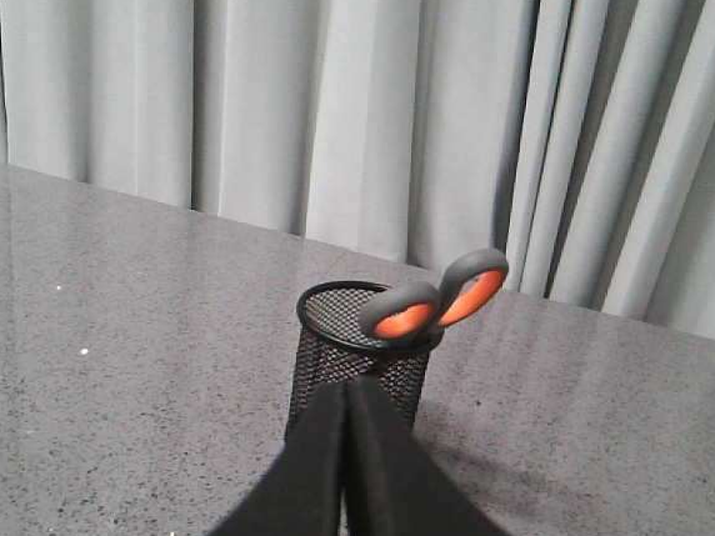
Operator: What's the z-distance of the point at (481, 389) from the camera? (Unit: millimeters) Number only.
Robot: 493
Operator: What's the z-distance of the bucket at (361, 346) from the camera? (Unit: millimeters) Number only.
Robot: 311
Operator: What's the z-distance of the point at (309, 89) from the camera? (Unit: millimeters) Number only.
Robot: 736
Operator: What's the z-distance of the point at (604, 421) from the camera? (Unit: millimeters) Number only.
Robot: 477
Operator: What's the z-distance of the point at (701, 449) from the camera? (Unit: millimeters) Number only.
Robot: 462
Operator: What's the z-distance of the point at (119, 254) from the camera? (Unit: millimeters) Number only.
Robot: 623
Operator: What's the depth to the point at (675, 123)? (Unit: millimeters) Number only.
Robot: 610
